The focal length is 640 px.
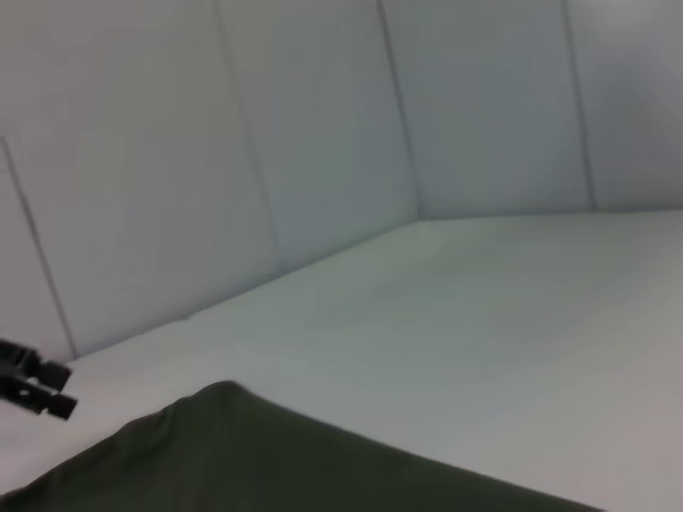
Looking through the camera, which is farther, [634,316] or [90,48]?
[90,48]

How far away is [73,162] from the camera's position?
91.7 centimetres

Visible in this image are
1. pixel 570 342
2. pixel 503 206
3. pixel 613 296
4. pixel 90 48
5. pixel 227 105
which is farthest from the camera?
pixel 503 206

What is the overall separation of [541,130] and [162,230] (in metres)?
0.663

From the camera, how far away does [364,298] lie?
912mm

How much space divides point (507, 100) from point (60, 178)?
2.459ft

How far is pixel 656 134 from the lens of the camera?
0.994m

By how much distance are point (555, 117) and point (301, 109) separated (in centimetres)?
44.8

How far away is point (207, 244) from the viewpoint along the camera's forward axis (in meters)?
1.071

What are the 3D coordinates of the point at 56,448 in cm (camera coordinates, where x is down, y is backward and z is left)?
(18.6, -63.4, 28.3)

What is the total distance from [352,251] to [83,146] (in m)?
0.527

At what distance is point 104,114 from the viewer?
0.944 metres

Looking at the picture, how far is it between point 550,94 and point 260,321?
62.0 centimetres

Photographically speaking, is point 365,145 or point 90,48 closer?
point 90,48

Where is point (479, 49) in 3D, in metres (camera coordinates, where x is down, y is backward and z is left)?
(-0.374, -1.168, -0.237)

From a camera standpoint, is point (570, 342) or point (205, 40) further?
point (205, 40)

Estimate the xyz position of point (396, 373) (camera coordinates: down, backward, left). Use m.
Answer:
(0.111, -0.620, -0.047)

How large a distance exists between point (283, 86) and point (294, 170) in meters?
0.149

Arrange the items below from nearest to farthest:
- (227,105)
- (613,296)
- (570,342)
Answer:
1. (570,342)
2. (613,296)
3. (227,105)

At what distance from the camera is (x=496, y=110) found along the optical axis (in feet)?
3.884

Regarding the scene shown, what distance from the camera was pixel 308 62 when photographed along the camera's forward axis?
1198 millimetres

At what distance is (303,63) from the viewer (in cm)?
119.1

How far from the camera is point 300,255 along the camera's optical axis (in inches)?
47.61
